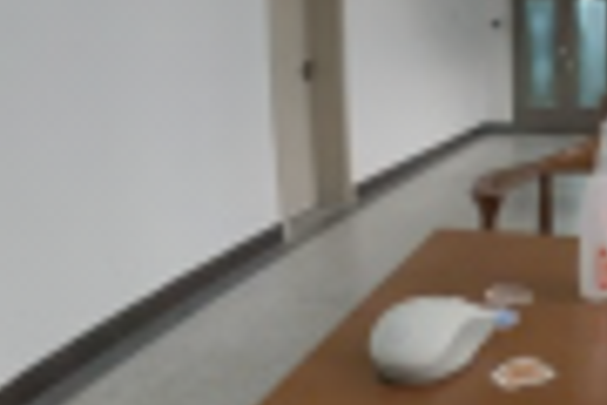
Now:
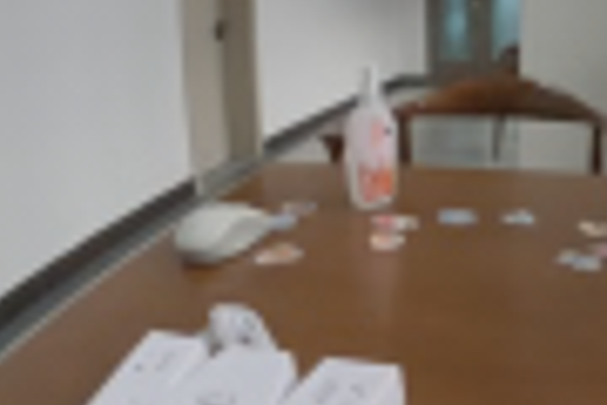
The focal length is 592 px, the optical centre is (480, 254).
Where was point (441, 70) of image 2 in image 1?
[527, 118]
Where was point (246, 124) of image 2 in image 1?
[335, 169]
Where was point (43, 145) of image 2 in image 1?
[123, 182]
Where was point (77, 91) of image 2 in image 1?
[161, 127]
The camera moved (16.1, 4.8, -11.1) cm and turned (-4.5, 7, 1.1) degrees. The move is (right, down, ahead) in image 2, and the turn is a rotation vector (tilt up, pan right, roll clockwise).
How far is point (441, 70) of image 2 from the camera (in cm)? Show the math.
Same point in image 1: (527, 118)
Lens distortion: too large to triangulate
Estimated depth ≈ 747.7 cm
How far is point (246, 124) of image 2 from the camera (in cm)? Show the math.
Same point in image 1: (335, 169)
Lens distortion: too large to triangulate
Estimated depth ≈ 370.5 cm
